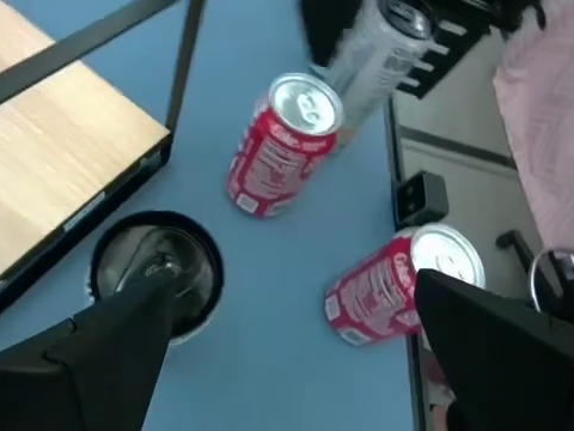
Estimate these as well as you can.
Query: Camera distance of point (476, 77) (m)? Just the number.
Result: 2.088
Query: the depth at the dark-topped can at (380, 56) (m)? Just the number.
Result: 0.308
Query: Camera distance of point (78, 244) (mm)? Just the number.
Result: 290
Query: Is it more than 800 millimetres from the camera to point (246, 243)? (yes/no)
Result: no
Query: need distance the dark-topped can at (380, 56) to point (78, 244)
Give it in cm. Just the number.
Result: 27.8
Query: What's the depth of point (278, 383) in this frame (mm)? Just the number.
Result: 304
